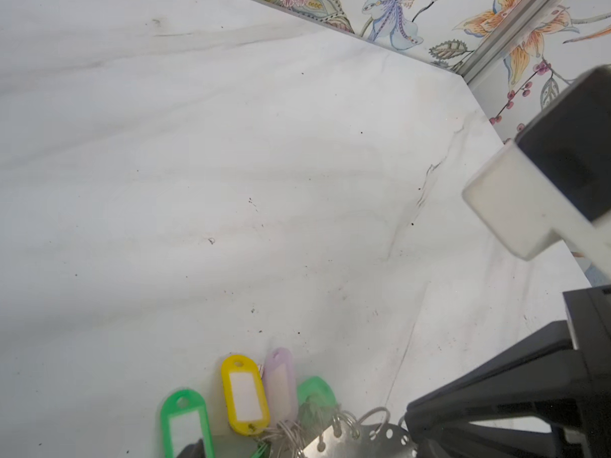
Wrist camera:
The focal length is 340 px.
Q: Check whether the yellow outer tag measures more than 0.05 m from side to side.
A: nope
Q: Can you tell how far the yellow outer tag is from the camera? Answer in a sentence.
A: As far as I can tell, the yellow outer tag is 0.184 m from the camera.
